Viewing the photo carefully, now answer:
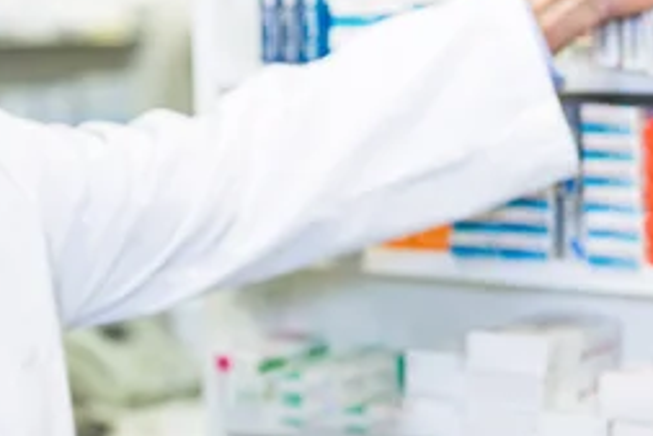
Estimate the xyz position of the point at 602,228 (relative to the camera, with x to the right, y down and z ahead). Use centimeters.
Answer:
(38, 1, 253)

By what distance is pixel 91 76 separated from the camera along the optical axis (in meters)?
5.61

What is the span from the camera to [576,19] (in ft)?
8.00

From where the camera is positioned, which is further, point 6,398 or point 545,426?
point 545,426

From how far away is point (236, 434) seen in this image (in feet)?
9.88

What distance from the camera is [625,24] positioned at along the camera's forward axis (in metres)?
2.44

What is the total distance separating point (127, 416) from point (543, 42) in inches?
124

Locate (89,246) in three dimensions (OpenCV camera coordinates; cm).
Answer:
(-32, 4, 240)

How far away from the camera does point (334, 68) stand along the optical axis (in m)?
2.43

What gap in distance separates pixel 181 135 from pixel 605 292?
0.64 metres

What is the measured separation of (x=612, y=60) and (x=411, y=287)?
25.2 inches

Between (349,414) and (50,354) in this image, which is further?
(349,414)

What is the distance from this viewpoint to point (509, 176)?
2.43 m

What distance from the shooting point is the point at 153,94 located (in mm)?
5761

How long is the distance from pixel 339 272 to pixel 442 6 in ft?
2.19

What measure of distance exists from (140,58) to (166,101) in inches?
6.5

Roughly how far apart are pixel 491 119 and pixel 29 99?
3177mm

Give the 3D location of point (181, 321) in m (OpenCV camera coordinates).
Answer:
(-0.45, 0.32, 5.57)

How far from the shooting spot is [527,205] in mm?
2597

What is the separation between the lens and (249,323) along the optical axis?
10.1 ft
